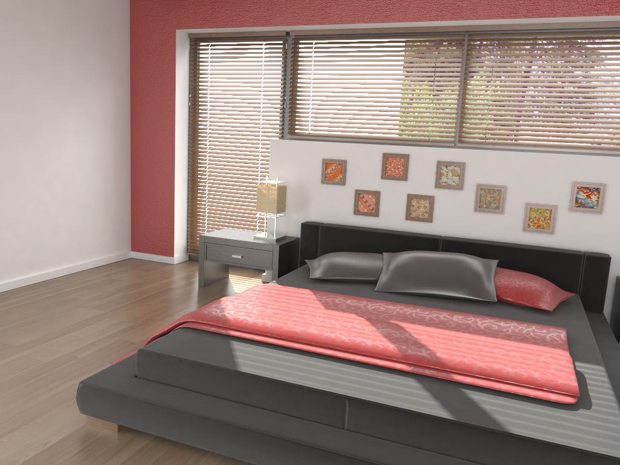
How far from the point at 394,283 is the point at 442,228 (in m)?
0.89

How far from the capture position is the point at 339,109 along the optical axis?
4.43 meters

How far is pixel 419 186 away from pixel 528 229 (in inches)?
32.2

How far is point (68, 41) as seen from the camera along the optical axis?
4253 millimetres

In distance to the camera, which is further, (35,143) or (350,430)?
(35,143)

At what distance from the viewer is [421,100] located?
13.7 feet

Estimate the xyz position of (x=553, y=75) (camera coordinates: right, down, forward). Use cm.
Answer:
(173, -112, 381)

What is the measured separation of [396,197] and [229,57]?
2.00m

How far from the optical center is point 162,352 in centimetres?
221

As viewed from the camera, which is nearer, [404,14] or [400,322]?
[400,322]

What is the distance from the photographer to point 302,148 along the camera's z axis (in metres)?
4.30

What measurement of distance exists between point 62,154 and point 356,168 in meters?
2.36

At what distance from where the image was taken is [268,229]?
4513 mm

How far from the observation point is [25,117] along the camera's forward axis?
13.0ft

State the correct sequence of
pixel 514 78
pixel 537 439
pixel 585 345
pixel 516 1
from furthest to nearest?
pixel 514 78 > pixel 516 1 > pixel 585 345 > pixel 537 439

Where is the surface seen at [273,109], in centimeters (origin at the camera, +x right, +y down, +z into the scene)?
(-32, -108, 471)

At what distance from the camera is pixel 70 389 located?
2506 millimetres

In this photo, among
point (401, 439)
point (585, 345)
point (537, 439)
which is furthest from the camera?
point (585, 345)

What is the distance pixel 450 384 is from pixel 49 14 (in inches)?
154

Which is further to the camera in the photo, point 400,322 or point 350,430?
point 400,322

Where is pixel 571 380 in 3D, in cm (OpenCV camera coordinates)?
(99, 56, 203)

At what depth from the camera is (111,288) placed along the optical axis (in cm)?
415

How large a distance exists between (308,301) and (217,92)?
271cm
